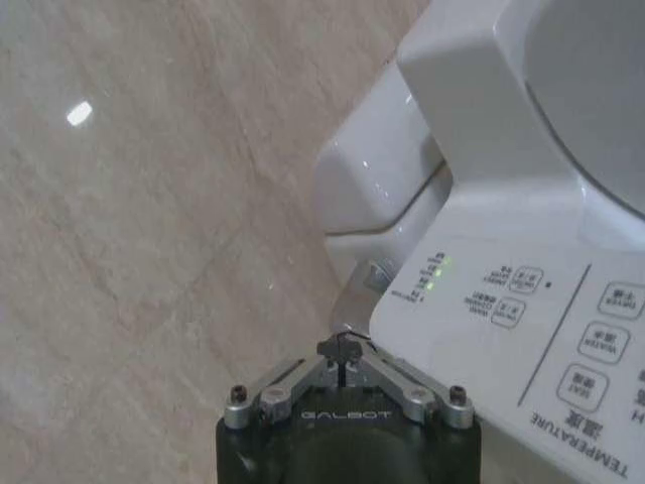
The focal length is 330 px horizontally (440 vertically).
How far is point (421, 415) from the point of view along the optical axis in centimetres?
11.6

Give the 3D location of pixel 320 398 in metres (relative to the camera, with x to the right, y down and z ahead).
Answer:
(-0.002, 0.046, 0.131)

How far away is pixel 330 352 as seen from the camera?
169mm

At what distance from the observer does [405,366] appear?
15.1cm

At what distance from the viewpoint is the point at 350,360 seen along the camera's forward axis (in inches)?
6.38

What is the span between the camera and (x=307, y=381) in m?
0.14

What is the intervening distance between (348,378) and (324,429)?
51 mm

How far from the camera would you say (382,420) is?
11.7 centimetres

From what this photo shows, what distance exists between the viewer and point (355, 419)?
0.12 metres

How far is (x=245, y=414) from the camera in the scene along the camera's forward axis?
114 millimetres

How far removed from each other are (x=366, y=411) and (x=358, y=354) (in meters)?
0.04

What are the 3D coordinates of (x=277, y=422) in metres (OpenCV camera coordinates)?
(-0.017, 0.047, 0.116)

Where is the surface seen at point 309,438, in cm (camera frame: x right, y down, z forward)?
(-0.5, 4.6, 10.6)

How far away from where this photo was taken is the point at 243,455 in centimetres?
10.2
